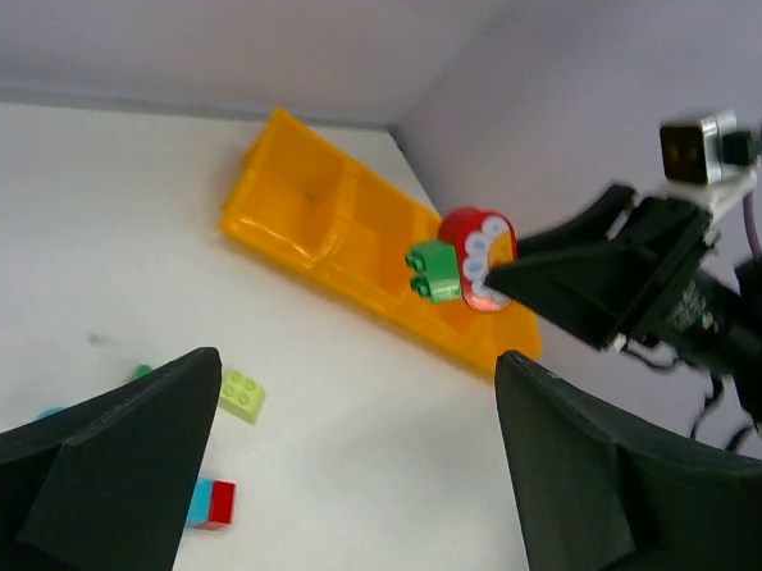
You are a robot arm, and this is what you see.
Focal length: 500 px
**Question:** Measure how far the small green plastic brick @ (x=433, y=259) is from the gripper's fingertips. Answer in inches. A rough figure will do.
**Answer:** About 6 in

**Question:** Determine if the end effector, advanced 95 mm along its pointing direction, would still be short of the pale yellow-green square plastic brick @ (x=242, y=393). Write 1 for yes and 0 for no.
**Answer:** 1

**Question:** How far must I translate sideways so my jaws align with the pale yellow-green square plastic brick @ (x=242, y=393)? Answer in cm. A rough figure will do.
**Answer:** 12 cm to the left

